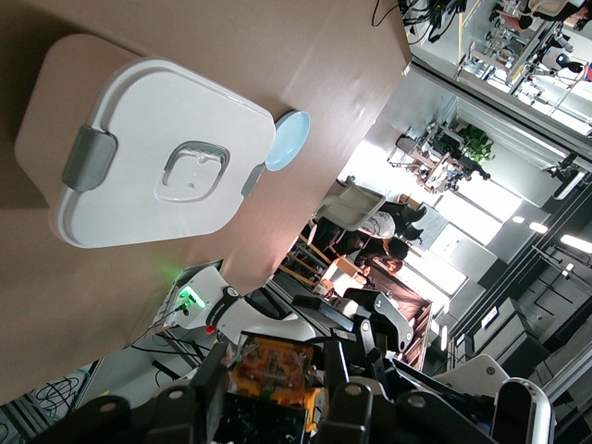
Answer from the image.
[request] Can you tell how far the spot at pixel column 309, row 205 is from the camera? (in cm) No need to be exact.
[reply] About 155 cm.
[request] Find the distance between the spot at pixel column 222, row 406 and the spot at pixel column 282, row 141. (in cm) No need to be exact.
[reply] approx 88 cm
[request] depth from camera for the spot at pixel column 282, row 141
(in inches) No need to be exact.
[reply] Its depth is about 38 in.
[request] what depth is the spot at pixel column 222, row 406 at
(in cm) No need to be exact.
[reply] It's roughly 14 cm from the lens.
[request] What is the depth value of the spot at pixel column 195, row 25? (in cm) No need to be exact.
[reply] Somewhere near 54 cm.
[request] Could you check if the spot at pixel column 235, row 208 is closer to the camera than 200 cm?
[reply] yep
